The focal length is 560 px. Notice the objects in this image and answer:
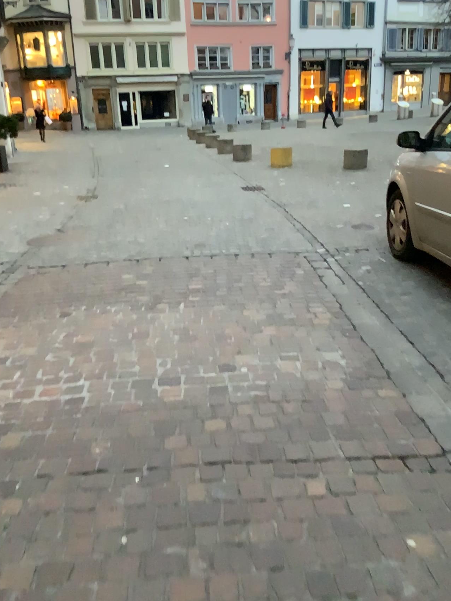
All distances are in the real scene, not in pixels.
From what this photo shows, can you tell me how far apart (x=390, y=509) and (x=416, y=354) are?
4.54 feet

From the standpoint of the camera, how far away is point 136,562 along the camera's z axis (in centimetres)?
169

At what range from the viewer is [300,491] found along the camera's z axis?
2.00 meters

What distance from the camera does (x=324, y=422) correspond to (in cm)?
244

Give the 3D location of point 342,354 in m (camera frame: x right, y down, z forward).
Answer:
(0.66, 0.30, 3.14)

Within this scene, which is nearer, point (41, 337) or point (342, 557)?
point (342, 557)

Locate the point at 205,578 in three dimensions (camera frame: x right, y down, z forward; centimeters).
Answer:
(-6, 80, 162)

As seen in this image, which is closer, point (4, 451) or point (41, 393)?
point (4, 451)

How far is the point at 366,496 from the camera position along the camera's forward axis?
6.42ft

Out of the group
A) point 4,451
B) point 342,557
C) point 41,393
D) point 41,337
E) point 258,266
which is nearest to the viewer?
point 342,557

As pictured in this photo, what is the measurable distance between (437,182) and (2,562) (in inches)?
130

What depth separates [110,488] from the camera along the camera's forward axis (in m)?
2.04

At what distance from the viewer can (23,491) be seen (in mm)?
2069

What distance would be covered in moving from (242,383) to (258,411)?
1.02ft

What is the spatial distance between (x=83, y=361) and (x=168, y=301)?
3.62 feet

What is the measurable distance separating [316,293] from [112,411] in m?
2.07

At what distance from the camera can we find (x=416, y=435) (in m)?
2.33

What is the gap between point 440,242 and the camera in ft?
12.7

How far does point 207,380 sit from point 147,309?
4.24 feet

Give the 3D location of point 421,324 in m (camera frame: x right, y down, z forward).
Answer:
(1.23, 0.15, 3.51)

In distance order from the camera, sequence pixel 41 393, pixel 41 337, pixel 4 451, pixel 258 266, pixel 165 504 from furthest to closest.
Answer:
1. pixel 258 266
2. pixel 41 337
3. pixel 41 393
4. pixel 4 451
5. pixel 165 504

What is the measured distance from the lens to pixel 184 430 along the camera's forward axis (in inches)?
94.4
